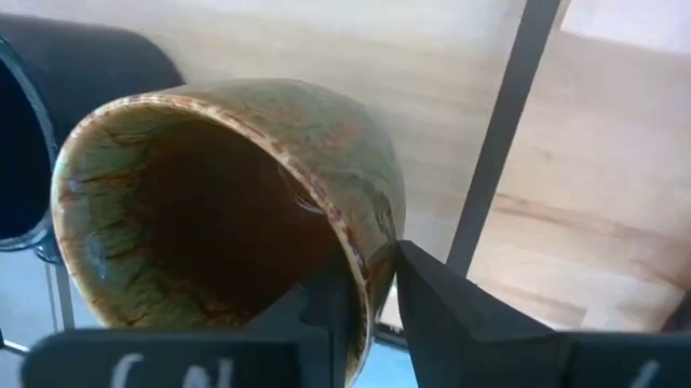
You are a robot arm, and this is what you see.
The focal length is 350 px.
Question: how far should the hand go to the side and up or down to be in front of the black mug at (65, 97)
1) right 12 centimetres, down 4 centimetres
2) left 12 centimetres, down 4 centimetres
3) left 12 centimetres, up 4 centimetres
4) right 12 centimetres, up 4 centimetres
Answer: 3

Question: Work out how far the black mug at (65, 97) is from the camera's viewpoint.
1) 13 centimetres
2) 9 centimetres
Answer: 1

